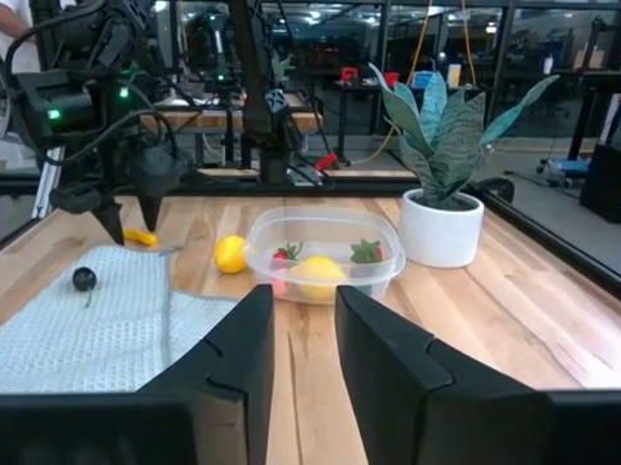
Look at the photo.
Report the point-to-point distance between pixel <439, 32> and pixel <223, 304>. Answer in millimeters. 4492 mm
I'm wondering how far pixel <171, 357> is from pixel <443, 21>. Answer in millimeters. 4603 mm
Work out how far pixel <443, 21> is from the camera's viewpoint. Answer in millimeters. 4162 mm
What's the camera's distance to pixel <171, 357>, in millimeters? 333 mm
I need to know: is pixel <123, 218> over 900 mm from the camera? Write 1 for yes and 0 for no. 0
Tell me if pixel <439, 32> is nearer to the camera than 3000 mm. Write 1 for yes and 0 for no. 0
Please report the distance between the lens and pixel <223, 304>. Answer in millimeters. 416 mm
